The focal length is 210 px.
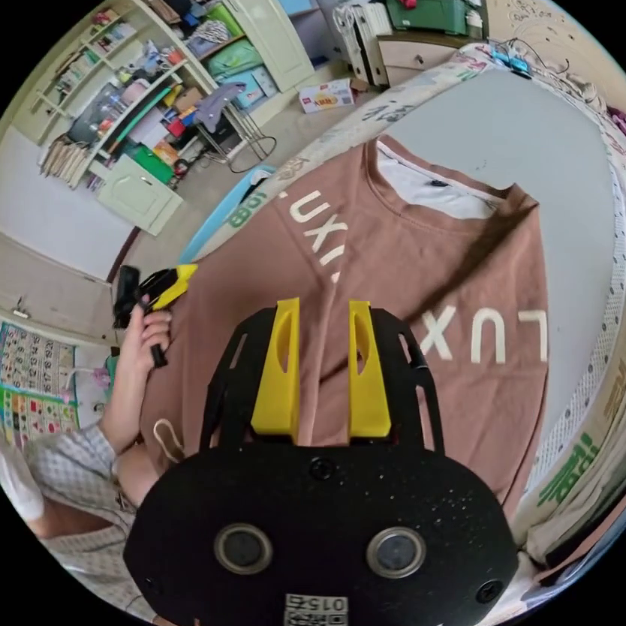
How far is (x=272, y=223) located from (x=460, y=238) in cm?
27.2

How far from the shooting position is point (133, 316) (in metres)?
0.300

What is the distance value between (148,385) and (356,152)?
1.920 feet

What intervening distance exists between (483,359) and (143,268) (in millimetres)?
2452

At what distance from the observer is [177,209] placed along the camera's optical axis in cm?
171.0

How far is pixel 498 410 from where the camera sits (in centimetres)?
15.5

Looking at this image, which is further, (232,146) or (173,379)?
(232,146)

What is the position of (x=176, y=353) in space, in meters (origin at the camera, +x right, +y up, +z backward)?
(-0.238, -0.073, -0.324)

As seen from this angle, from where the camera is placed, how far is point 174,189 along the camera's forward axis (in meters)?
1.832

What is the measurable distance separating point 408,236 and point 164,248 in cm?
206.0

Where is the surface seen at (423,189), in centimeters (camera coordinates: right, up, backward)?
(16.1, 18.0, -25.0)

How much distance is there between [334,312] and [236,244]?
212mm

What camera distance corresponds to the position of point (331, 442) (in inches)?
8.46

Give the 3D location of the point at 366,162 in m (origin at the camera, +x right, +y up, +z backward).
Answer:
(0.086, 0.245, -0.284)

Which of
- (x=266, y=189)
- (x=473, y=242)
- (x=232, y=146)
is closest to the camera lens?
(x=473, y=242)

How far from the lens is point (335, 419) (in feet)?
0.724

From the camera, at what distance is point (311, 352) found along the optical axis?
0.795 feet

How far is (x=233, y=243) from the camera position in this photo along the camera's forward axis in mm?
340

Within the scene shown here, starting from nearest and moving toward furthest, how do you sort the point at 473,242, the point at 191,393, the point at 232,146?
the point at 473,242 → the point at 191,393 → the point at 232,146

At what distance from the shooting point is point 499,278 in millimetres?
175

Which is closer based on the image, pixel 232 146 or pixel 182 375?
pixel 182 375

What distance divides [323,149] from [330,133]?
0.281 feet
